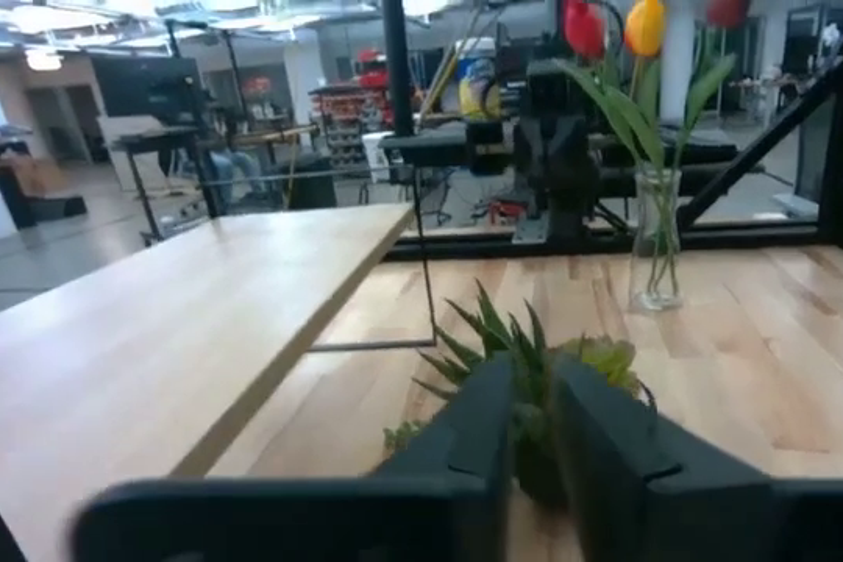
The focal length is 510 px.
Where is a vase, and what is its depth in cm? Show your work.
Pixel: (654, 283)
Edge pixels: (655, 170), (655, 311)
Size in the image = 311 - 170 = 141 px
True size ~ 15.9 cm
Distance = focal length * true size / size in the image = 510 * 15.9 / 141 = 57.5 cm
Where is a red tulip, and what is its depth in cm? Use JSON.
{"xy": [584, 25], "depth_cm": 54.4}
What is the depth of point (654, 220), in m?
0.547
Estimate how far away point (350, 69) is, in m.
3.912
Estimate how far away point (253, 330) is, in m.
0.237
